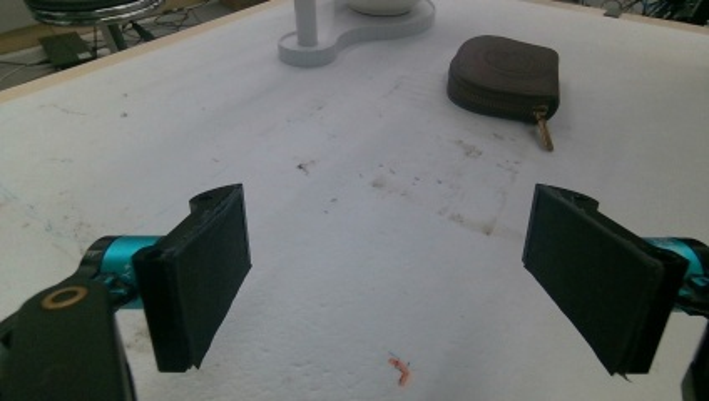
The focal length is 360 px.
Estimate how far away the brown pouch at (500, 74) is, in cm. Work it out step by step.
True span ≈ 9.3 cm
Edge pixels: (457, 53), (558, 104)
Apparent span = √((558 - 457)² + (104 - 53)²) = 113 px
Distance = focal length · true span / apparent span = 360 · 9.3 / 113 = 29.6 cm
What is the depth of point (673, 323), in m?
0.162
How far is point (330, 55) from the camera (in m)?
0.352
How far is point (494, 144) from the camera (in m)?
0.260
